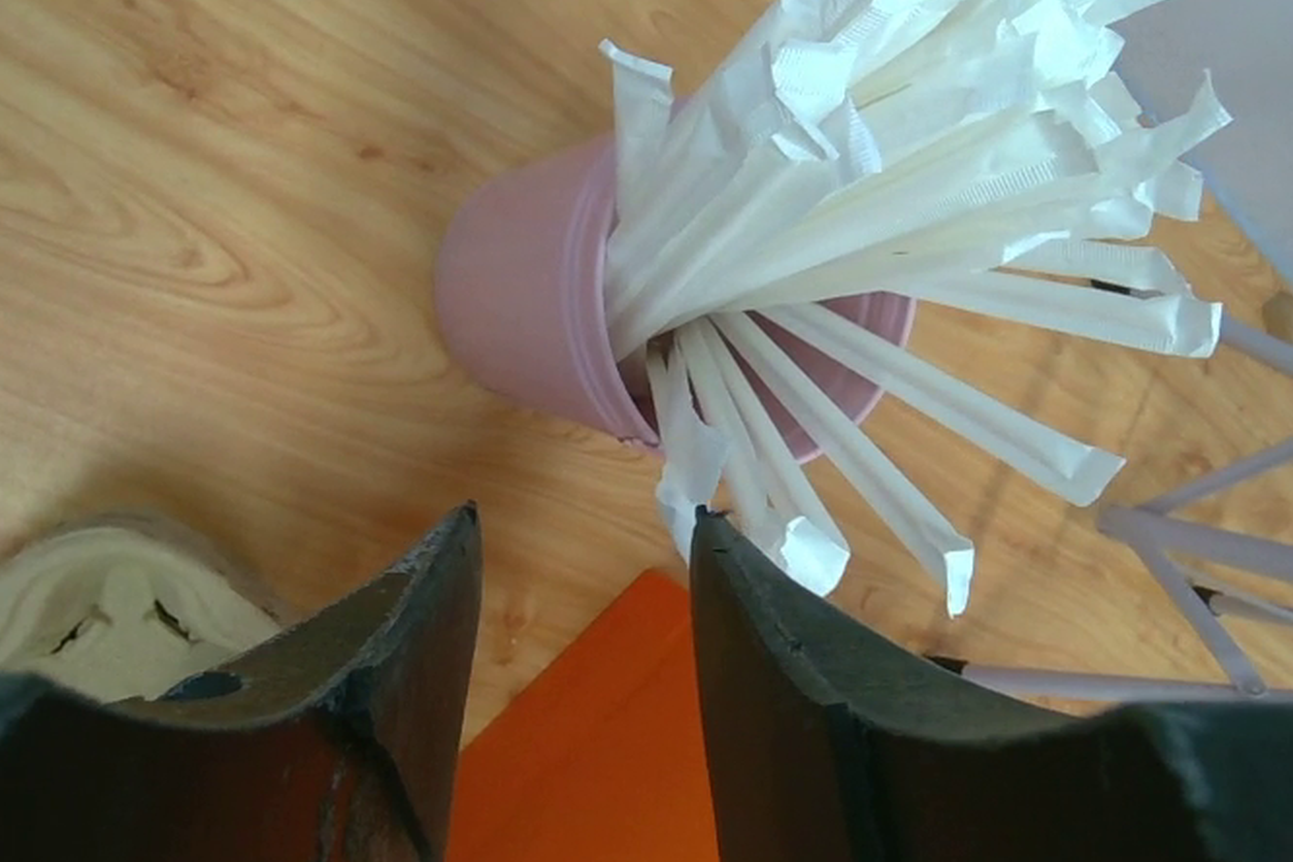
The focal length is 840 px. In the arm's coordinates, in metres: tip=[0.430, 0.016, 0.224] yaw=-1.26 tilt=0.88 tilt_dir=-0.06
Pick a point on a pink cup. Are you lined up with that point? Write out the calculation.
Pink cup: at (525, 247)
Spot straight below the gripper: (376, 429)
Offset right in the picture ≈ 0.025 m
Offset up in the picture ≈ 0.062 m
Picture right, in the arm's axes = (cos(yaw), sin(yaw)) = (cos(-1.26), sin(-1.26)) = (0.306, -0.952)
Picture up, in the arm's axes = (-sin(yaw), cos(yaw)) = (0.952, 0.306)
Move = offset right × picture right + offset up × picture up = 0.025 × (0.306, -0.952) + 0.062 × (0.952, 0.306) = (0.067, -0.005) m
Target = tip + move = (0.430, 0.016) + (0.067, -0.005) = (0.497, 0.011) m
Length of the move = √(0.067² + (-0.005)²) = 0.067 m
Lined up (within 0.02 m)? 0.067 ≥ 0.02, so no
